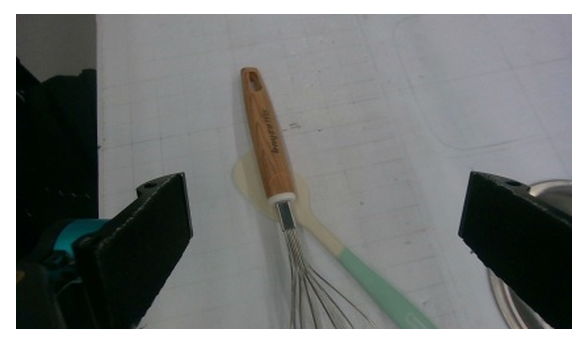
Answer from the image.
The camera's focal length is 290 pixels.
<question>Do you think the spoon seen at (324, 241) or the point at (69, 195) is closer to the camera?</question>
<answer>spoon seen at (324, 241)</answer>
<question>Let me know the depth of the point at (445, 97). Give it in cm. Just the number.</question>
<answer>25.4</answer>
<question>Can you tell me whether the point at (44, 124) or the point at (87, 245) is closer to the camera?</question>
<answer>point at (87, 245)</answer>
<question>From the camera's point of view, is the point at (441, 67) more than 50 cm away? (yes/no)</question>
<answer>no</answer>
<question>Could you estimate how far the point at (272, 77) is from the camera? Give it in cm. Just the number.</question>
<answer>25.6</answer>
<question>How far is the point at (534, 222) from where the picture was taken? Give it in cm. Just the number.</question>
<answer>6.7</answer>
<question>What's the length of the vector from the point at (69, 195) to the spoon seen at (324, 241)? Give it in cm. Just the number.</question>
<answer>30.3</answer>
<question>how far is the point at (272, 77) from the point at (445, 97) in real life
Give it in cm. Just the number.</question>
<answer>15.6</answer>
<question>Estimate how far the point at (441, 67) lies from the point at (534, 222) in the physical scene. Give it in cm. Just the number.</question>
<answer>23.8</answer>
